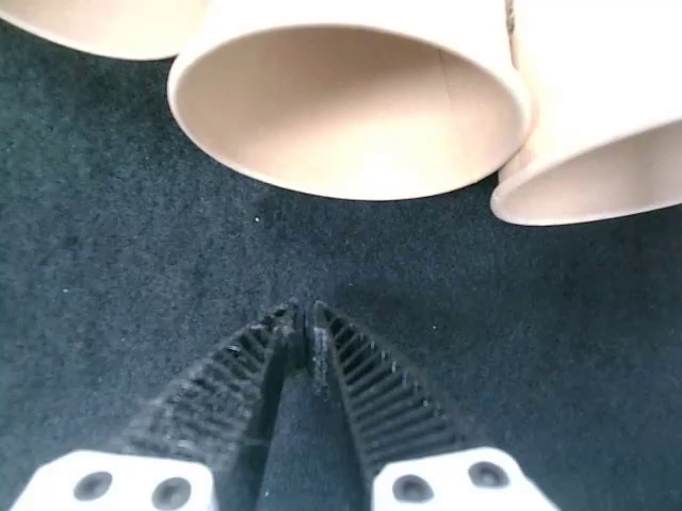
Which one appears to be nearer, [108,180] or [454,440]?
[454,440]

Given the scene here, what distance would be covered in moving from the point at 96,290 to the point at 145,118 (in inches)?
2.12

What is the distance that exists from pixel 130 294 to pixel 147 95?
0.202 feet

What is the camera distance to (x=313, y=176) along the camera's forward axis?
137 mm

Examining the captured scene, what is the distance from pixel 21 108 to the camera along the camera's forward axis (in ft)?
0.484

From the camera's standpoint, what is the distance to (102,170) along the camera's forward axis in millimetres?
147

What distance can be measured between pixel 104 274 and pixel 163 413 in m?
0.068

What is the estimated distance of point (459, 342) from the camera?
0.466 ft

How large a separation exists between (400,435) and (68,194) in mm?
120

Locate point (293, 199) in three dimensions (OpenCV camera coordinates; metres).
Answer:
(-0.013, -0.015, 0.149)

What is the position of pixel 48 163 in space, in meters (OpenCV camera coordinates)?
(-0.086, -0.026, 0.146)

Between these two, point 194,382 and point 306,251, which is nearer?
point 194,382

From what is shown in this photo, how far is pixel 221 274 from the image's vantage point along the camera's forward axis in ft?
0.470

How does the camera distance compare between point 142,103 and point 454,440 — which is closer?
point 454,440

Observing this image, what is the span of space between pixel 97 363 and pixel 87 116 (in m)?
0.074

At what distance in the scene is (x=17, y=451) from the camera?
0.432ft

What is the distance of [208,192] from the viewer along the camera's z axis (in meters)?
0.148

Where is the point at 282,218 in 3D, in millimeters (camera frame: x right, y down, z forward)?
(-16, -9, 149)

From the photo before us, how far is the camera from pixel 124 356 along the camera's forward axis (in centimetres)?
13.5

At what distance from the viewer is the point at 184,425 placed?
3.51 inches
